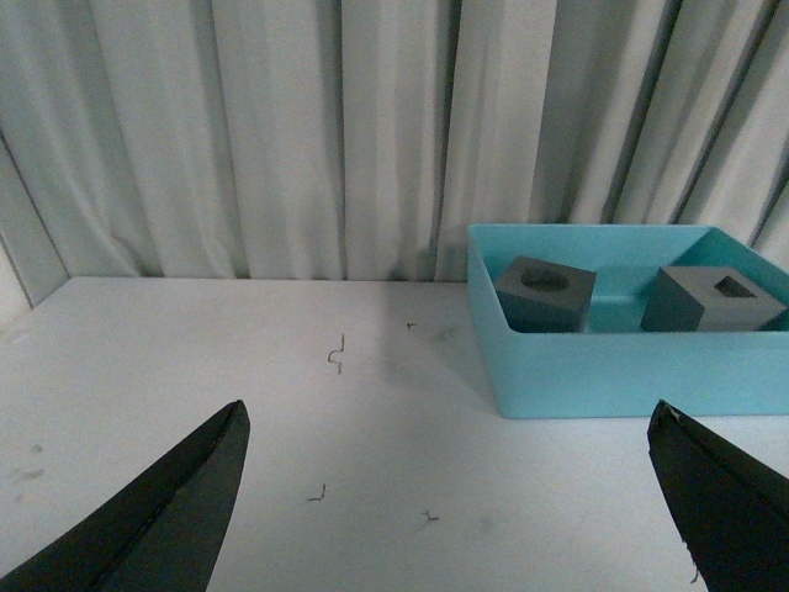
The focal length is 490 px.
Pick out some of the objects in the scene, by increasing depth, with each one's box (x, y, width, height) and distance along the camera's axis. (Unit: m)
dark gray block: [494, 257, 101, 76], 0.492 m
dark gray block: [641, 266, 146, 66], 0.510 m
gray curtain: [0, 0, 789, 303], 0.568 m

